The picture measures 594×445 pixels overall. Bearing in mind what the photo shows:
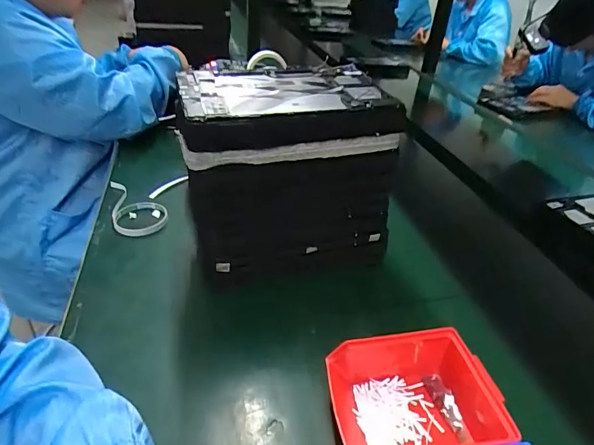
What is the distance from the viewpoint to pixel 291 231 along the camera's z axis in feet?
1.728

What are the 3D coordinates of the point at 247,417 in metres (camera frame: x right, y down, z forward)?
(-0.048, 0.191, 0.408)

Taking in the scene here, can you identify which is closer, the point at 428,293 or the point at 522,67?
the point at 428,293

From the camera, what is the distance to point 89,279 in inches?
22.34

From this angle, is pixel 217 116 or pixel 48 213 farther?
pixel 48 213

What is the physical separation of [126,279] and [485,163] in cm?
118.0

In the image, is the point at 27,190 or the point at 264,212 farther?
the point at 27,190

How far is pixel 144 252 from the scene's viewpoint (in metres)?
0.595

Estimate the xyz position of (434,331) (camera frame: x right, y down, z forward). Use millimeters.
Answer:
(137, 109, 414)

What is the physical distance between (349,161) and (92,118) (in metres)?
0.661

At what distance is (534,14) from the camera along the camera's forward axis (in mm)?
1216

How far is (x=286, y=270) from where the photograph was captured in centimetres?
54.9

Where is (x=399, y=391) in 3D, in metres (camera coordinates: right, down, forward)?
(0.104, 0.173, 0.424)

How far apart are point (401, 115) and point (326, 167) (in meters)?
0.102

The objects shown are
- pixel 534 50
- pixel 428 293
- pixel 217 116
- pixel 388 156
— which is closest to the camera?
pixel 217 116

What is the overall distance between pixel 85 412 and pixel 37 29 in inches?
36.41

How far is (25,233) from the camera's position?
0.925m

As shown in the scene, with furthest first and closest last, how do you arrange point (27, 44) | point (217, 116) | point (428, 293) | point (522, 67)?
1. point (522, 67)
2. point (27, 44)
3. point (428, 293)
4. point (217, 116)

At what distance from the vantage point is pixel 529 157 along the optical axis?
47.82 inches

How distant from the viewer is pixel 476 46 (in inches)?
62.24

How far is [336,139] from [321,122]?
0.091 feet

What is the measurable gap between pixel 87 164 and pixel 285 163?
2.348 ft

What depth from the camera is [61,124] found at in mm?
897
